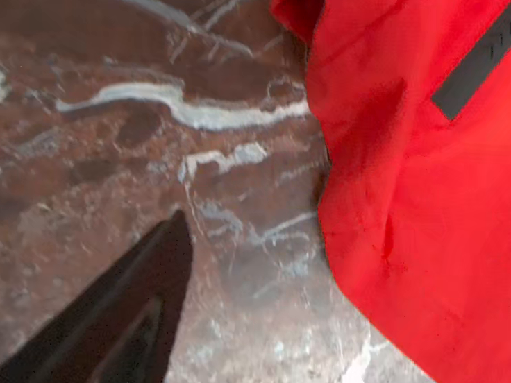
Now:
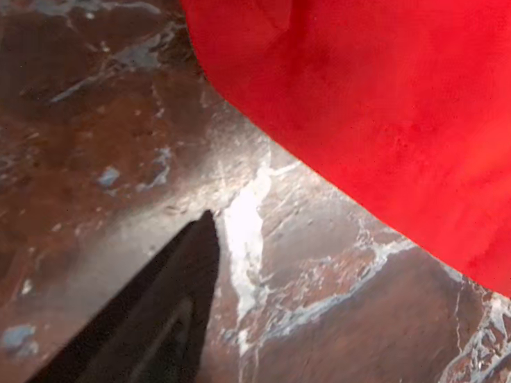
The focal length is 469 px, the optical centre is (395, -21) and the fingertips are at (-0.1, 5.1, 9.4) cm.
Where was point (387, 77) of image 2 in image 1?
[444, 280]
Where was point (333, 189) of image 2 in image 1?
[411, 364]
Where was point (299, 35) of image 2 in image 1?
[388, 253]
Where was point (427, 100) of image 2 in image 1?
[474, 296]
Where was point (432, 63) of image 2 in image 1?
[473, 266]
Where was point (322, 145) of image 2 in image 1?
[404, 330]
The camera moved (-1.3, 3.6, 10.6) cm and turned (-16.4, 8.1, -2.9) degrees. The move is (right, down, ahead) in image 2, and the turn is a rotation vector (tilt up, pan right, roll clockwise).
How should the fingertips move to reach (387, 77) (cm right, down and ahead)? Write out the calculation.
Same point in image 1: (444, 280)
Lens distortion: small, but non-square pixels can throw off triangulation
Estimated depth ~ 14.7 cm
Right of the camera ~ -0.3 cm
Down from the camera ~ 2.9 cm
From the fingertips = (right, down, depth) - fingertips = (-0.3, 2.9, 14.7) - (-0.1, 5.1, 9.4) = (-0.2, -2.2, 5.3) cm
Between the fingers? no
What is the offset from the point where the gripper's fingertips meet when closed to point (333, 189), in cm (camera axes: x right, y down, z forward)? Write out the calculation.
Same point in image 1: (411, 364)
Lens distortion: small, but non-square pixels can throw off triangulation
Estimated depth ~ 15.2 cm
Right of the camera ~ -2.0 cm
Down from the camera ~ 6.4 cm
From the fingertips = (right, down, depth) - fingertips = (-2.0, 6.4, 15.2) - (-0.1, 5.1, 9.4) = (-1.9, 1.3, 5.8) cm
Between the fingers? no
